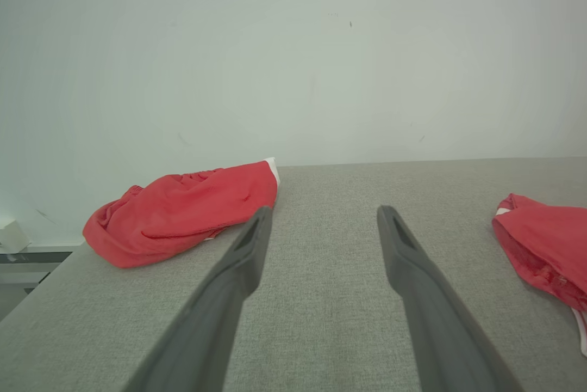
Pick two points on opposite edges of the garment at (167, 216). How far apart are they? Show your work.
True span ≈ 22.6 cm
Edges: (87, 242), (278, 181)
Apparent span = √((278 − 87)² + (242 − 181)²) = 201 px
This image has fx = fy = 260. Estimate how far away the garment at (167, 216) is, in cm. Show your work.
Distance = focal length × true span / apparent span = 260 × 22.6 / 201 = 29.2 cm
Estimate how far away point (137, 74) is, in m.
0.558
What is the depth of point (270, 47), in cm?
54.6
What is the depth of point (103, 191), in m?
0.683
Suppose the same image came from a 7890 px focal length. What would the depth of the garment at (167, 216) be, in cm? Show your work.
Distance = focal length × true span / apparent span = 7890 × 22.6 / 201 = 887.1 cm
